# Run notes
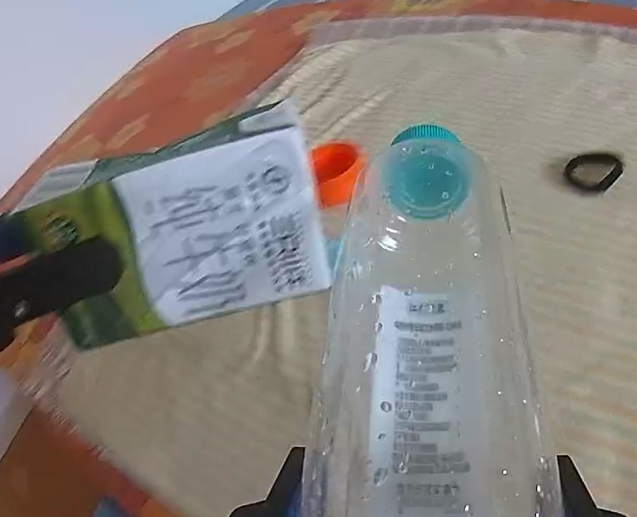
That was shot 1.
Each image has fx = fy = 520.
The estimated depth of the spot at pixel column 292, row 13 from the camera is 75.7 cm.
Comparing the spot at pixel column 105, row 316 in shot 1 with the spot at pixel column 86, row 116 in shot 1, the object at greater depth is the spot at pixel column 86, row 116 in shot 1.
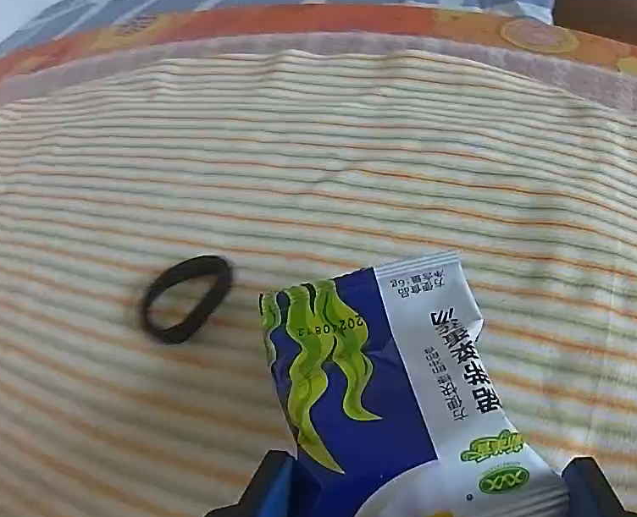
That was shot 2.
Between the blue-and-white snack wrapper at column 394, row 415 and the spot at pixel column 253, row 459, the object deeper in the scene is the spot at pixel column 253, row 459.
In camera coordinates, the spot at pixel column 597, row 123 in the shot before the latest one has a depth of 32.9 cm.
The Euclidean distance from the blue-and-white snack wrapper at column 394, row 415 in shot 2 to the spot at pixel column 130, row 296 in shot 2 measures 14.1 cm.
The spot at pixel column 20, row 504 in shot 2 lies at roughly 15.8 cm from the camera.
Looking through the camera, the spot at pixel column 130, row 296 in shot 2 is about 21.3 cm away.
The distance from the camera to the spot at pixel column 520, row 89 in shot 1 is 38.2 cm.
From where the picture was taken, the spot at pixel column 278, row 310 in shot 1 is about 31.5 cm away.
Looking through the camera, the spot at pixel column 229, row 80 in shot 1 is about 63.8 cm away.
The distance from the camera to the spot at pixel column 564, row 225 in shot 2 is 19.7 cm.
